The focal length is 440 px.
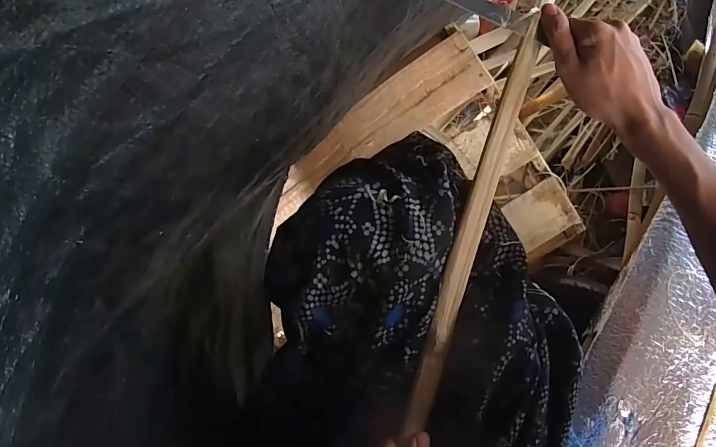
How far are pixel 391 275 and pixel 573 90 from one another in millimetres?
196

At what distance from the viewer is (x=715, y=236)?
0.789 ft

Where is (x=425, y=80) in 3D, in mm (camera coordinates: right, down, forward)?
(83, -192, 560)

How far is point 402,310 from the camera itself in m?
0.289

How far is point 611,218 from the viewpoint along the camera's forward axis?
0.955 m

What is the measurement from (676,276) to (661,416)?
194 millimetres

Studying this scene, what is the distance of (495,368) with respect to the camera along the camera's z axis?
266 mm

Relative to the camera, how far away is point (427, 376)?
29.0 cm

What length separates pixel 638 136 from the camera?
0.274 metres

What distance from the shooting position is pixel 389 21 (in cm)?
27.9

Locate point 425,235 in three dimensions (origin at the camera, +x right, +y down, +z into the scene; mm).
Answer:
(44, 8, 281)

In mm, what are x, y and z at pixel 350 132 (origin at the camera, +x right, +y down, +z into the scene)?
(-13, -128, 608)

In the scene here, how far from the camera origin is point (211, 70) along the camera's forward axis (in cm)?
16.4

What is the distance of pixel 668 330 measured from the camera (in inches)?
17.56
